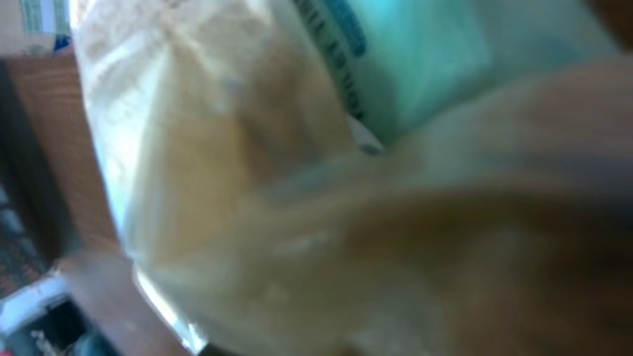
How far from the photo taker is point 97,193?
0.26 metres

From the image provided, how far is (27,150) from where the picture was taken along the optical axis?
35.9cm

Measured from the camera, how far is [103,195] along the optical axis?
25.7 cm

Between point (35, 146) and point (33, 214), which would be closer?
point (35, 146)

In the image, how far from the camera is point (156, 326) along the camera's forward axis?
289mm

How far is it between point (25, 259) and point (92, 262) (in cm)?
8.1

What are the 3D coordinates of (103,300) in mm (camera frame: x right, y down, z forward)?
(-256, 151, 388)

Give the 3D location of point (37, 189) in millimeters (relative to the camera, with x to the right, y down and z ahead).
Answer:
(-325, 15, 373)

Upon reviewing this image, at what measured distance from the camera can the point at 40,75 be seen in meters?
0.25

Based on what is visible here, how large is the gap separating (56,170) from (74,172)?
0.06 m

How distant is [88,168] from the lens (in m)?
0.26

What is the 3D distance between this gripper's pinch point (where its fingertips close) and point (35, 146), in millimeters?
387

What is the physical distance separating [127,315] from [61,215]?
14.5 cm

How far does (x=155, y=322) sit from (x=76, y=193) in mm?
143

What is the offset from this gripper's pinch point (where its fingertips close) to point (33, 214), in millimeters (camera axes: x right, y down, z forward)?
(-327, 9, 276)

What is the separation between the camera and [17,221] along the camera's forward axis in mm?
357

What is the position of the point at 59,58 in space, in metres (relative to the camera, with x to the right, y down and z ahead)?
(-0.172, -0.080, 0.215)

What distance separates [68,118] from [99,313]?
319mm

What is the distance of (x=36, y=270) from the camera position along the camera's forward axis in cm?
37.7

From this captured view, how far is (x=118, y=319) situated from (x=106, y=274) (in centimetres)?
7.4

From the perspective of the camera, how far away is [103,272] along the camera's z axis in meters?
0.34
